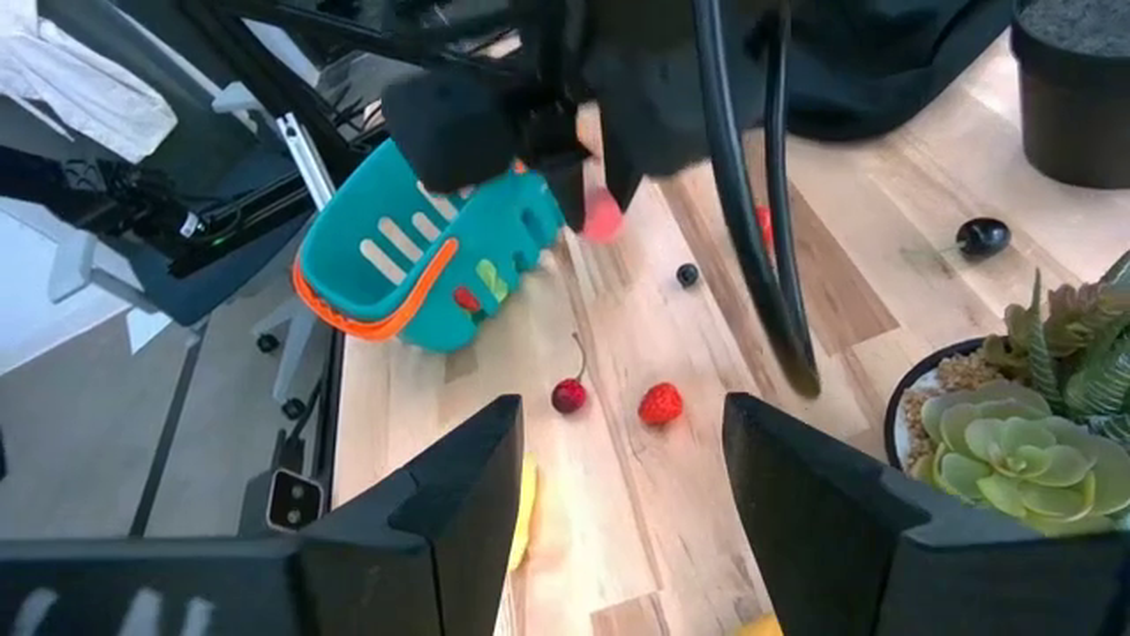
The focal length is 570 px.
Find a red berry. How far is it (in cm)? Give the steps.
Location: (661, 405)
Opposite edges: (639, 415), (679, 395)
Size in the image = √((679 − 639)² + (415 − 395)²) = 45 px
Actual size ≈ 2.7 cm
Distance = focal length × actual size / size in the image = 570 × 2.7 / 45 = 34.2 cm
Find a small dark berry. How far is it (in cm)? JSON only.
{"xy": [689, 272], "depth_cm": 40.5}
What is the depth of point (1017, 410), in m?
0.213
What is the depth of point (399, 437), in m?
0.431
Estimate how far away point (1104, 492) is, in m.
0.187
